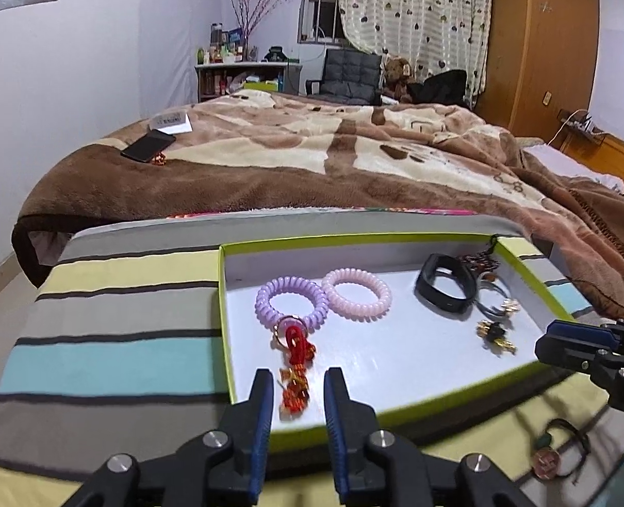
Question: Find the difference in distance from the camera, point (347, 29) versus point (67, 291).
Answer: 180.7 cm

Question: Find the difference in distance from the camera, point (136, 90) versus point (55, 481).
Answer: 142.1 cm

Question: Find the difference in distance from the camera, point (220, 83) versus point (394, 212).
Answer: 185.2 cm

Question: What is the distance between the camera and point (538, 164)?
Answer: 109.0 cm

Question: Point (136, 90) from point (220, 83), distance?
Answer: 85.6 cm

